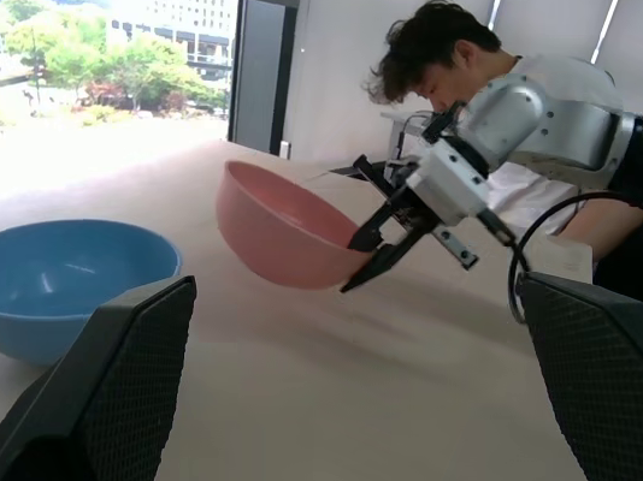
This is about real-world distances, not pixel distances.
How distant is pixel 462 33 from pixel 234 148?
1.601 feet

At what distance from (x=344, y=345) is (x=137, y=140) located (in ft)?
2.08

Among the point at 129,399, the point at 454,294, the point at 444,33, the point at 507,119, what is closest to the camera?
the point at 129,399

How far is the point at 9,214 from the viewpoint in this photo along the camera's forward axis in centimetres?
48.9

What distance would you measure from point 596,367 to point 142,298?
0.244 ft

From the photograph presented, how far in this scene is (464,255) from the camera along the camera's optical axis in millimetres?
375

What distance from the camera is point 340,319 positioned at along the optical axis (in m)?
0.39

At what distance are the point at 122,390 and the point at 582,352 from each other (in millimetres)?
72

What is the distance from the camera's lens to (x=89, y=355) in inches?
2.56

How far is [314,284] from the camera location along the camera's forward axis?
14.28 inches

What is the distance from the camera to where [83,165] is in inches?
25.96

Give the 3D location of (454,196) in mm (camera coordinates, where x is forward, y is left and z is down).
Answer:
(320, -89, -29)

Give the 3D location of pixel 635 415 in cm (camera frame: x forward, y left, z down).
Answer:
(6.6, -4.4, 2.5)

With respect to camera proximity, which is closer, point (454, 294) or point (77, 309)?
point (77, 309)

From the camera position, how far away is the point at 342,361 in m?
0.34

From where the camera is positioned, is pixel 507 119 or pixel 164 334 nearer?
pixel 164 334

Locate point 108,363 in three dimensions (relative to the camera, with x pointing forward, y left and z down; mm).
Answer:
(64, 29, 17)

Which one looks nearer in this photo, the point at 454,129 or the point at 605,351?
the point at 605,351

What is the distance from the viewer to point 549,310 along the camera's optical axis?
90mm

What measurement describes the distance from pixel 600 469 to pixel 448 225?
0.878 ft

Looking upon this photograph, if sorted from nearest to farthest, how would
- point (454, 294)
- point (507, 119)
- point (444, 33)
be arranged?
1. point (507, 119)
2. point (454, 294)
3. point (444, 33)

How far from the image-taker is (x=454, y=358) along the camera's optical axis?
35.8 cm

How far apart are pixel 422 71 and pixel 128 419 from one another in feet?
3.08
